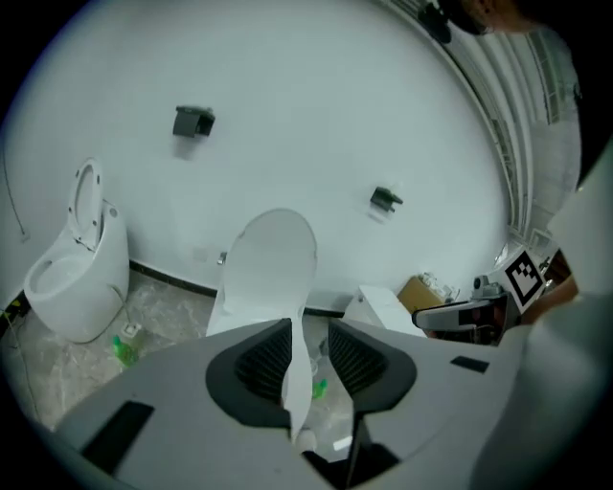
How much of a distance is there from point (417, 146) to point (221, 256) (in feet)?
4.214

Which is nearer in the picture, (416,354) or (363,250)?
(416,354)

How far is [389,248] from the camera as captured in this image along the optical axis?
1.039m

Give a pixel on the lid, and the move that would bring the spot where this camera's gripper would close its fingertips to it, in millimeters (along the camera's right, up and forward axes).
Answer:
(274, 263), offset (-141, -13, 439)

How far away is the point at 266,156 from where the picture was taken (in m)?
0.636

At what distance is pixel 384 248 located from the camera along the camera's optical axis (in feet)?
3.379

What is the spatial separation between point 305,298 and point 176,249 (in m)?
0.866

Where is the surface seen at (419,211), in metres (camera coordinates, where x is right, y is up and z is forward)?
(0.840, 0.272, 0.939)

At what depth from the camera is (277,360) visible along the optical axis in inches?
3.67

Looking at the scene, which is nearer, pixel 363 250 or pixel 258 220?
pixel 258 220

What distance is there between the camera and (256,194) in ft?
2.337

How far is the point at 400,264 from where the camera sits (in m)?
1.145

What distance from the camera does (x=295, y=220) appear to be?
52.8 cm

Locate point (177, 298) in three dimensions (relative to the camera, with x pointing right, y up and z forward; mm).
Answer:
(-901, -356, 767)

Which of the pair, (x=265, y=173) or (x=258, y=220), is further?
(x=265, y=173)

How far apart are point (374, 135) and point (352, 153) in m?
0.176

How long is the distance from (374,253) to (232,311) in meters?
0.976

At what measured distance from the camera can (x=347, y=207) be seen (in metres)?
0.835
